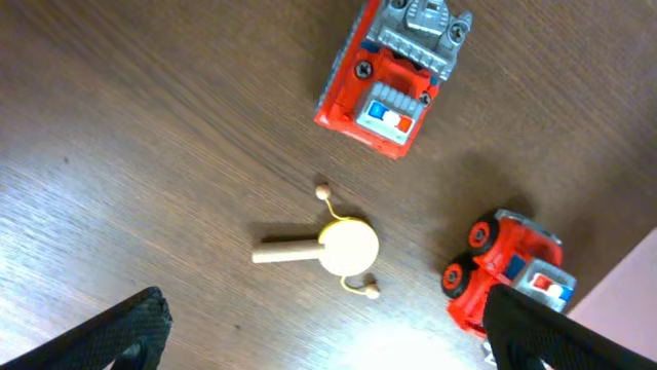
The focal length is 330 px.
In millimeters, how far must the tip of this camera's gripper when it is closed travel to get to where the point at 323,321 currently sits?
223

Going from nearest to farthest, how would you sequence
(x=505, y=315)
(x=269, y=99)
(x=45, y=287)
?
1. (x=505, y=315)
2. (x=269, y=99)
3. (x=45, y=287)

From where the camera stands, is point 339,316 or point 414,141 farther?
point 339,316

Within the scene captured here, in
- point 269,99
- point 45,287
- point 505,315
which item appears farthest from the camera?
point 45,287

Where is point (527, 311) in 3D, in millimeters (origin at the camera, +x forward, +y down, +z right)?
(77, 29, 46)

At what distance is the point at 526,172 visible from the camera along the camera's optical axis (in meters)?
0.28

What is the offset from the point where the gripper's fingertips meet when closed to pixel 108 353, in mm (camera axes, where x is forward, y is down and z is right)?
(-25, 2, -46)

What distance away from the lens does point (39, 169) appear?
0.25 metres

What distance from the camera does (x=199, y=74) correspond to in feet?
0.81

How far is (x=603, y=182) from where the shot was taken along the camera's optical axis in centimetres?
28.5

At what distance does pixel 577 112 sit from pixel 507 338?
0.26 meters

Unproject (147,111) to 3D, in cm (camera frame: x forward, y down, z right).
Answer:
(24.9, -5.6, -13.7)

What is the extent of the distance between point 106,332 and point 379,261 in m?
0.24

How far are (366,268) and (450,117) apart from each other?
0.14 meters

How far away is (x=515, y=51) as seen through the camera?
0.835 ft

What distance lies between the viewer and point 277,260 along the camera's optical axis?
0.879 feet

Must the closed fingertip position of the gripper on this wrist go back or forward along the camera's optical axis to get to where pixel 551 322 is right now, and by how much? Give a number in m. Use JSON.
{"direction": "back", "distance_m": 0.025}

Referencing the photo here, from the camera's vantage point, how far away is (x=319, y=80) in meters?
0.25

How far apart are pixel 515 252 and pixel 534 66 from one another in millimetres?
145

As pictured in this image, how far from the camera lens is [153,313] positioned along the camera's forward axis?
0.09 m

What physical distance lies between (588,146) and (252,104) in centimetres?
27.8

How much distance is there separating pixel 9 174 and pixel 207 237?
0.16 metres

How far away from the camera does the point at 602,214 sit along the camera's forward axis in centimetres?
29.2

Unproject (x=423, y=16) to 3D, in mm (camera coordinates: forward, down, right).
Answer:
(187, -95, 53)

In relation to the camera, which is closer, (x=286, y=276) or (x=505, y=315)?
(x=505, y=315)

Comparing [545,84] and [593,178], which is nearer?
[545,84]

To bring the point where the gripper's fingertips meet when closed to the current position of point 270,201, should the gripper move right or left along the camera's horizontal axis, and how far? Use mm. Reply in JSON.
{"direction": "left", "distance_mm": 47}
